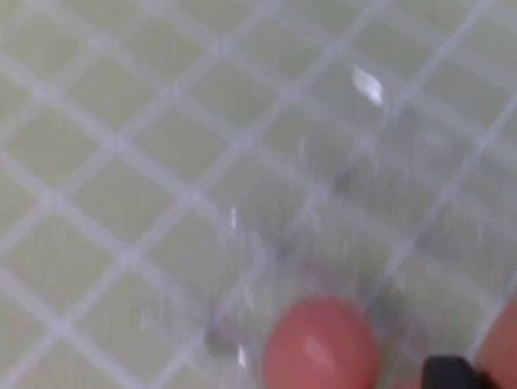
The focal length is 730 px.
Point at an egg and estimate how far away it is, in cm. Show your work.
Position in the image: (321, 354)
Edges: (263, 364), (379, 364)
Apparent size = 379 − 263 = 116 px
Real size ≈ 4.2 cm
Depth = focal length × real size / apparent size = 730 × 4.2 / 116 = 26.4 cm
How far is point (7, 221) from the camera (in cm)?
33.1
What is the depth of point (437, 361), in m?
0.113
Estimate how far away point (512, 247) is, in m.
0.346
